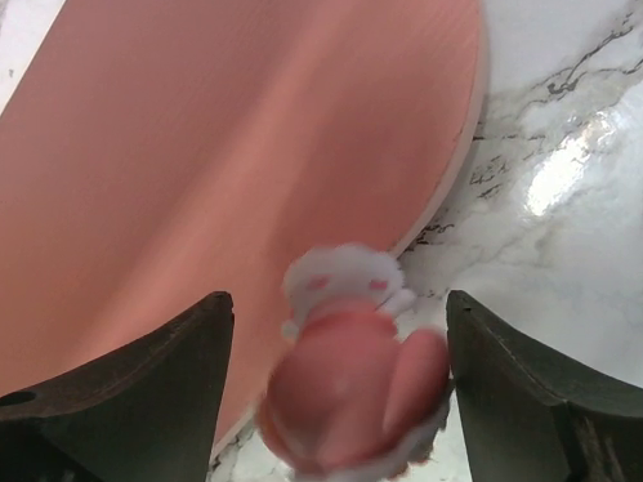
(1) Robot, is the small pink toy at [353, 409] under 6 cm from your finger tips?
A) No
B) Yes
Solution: B) Yes
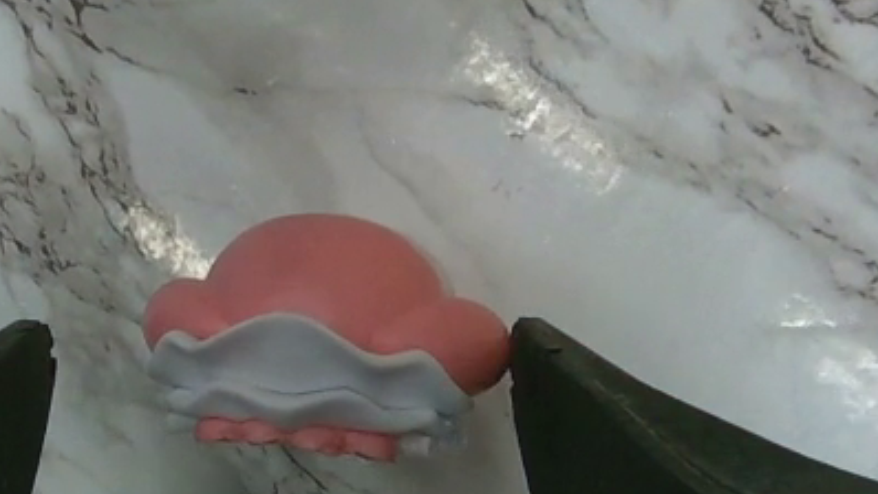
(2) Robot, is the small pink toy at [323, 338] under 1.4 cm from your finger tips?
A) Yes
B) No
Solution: B) No
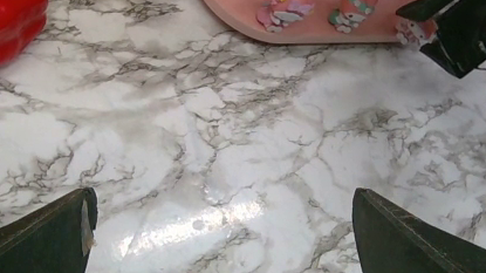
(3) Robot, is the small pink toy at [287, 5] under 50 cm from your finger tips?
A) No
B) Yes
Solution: B) Yes
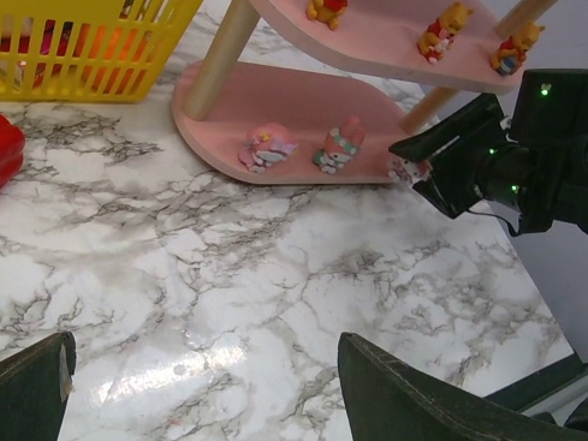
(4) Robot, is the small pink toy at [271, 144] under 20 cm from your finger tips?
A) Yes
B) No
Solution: B) No
